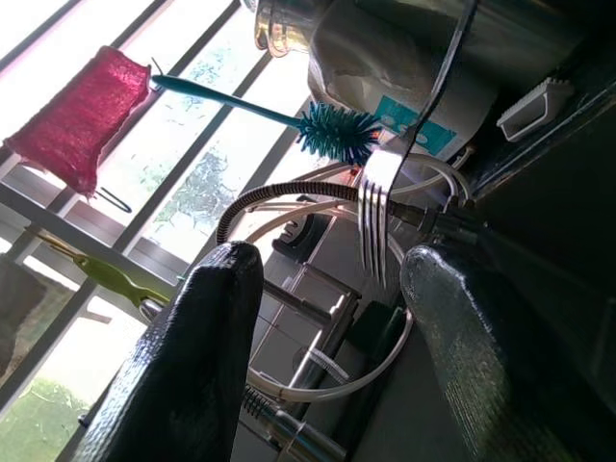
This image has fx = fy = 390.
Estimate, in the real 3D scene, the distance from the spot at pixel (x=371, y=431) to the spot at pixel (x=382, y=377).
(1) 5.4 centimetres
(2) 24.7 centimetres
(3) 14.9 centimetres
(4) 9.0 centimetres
1
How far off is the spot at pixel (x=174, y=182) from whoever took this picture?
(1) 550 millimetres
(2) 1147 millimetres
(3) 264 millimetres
1
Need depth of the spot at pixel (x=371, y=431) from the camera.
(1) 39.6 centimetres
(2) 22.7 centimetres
1
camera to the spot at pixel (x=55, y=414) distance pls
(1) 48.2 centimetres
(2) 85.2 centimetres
1
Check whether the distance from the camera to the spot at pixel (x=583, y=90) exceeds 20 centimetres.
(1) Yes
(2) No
1
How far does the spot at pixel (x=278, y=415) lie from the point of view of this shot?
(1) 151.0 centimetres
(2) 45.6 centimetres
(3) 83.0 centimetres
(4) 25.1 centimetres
4
